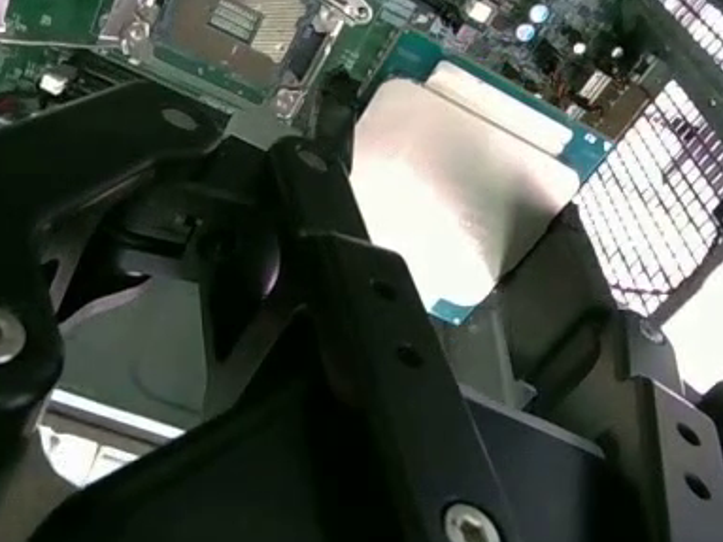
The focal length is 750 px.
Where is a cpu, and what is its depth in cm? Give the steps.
Position in the image: (467, 182)
Opposite edges: (366, 107), (530, 246)
Size in the image = √((530 − 366)² + (246 − 107)²) = 215 px
Physical size ≈ 4.3 cm
Distance = focal length × physical size ÷ size in the image = 750 × 4.3 ÷ 215 = 15.0 cm
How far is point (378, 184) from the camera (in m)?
0.15
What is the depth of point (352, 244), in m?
0.10
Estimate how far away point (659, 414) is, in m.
0.10
